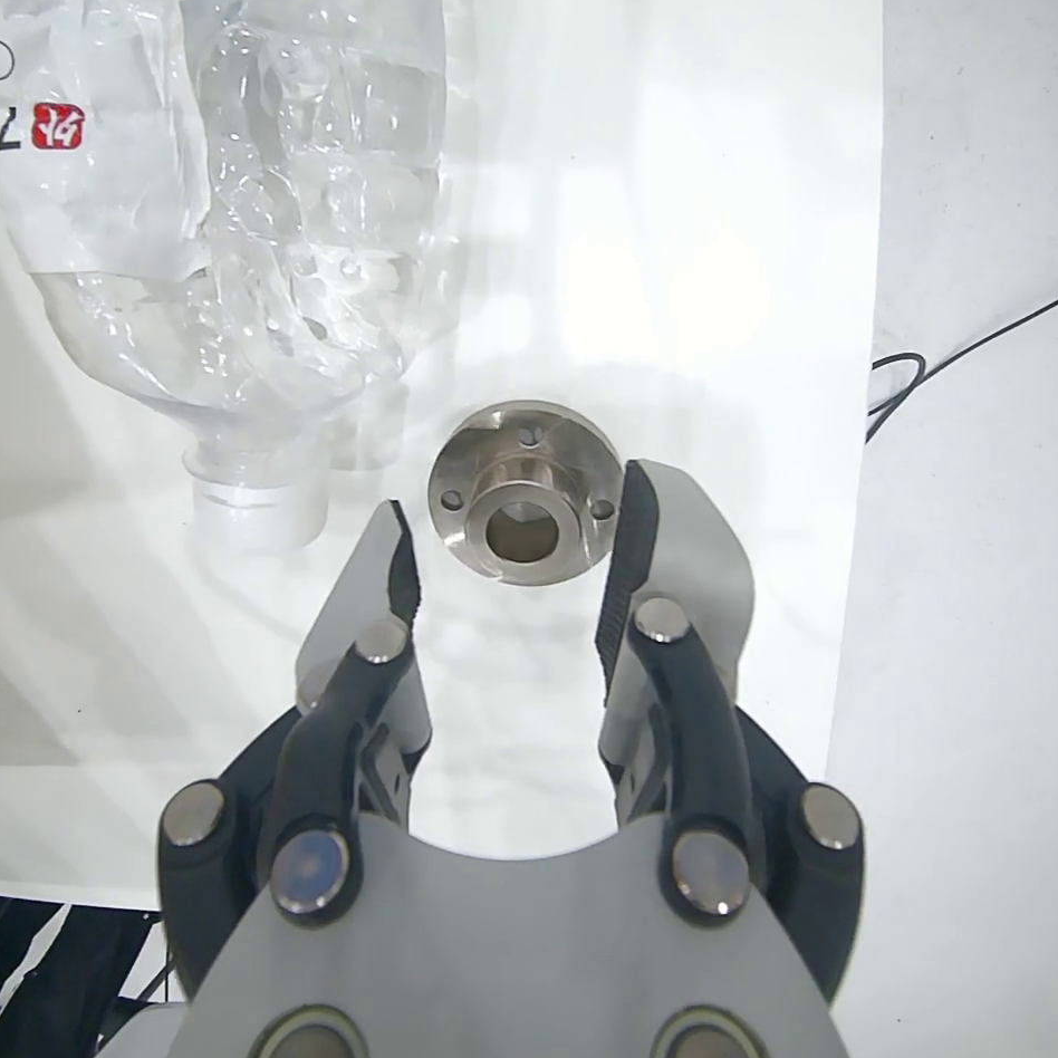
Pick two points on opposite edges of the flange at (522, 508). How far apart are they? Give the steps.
Actual size: about 4.8 cm
Endpoints: (513, 584), (535, 400)
Size in pixels = sqrt((535 - 513)^2 + (584 - 400)^2) = 185 px
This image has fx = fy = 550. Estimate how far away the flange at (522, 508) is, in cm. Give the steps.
Depth = focal length * actual size / size in pixels = 550 * 4.8 / 185 = 14.3 cm
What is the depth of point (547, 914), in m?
0.05
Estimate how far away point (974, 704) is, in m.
1.02
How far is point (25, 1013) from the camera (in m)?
0.69
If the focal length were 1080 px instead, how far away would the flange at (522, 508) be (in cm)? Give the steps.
Depth = focal length * actual size / size in pixels = 1080 * 4.8 / 185 = 28.0 cm
